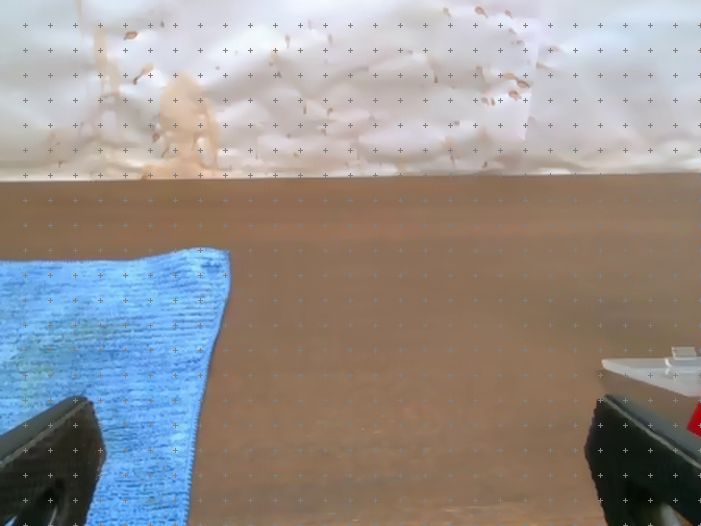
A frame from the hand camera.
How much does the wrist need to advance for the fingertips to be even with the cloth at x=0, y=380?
171 mm

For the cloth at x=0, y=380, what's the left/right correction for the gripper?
left by 221 mm

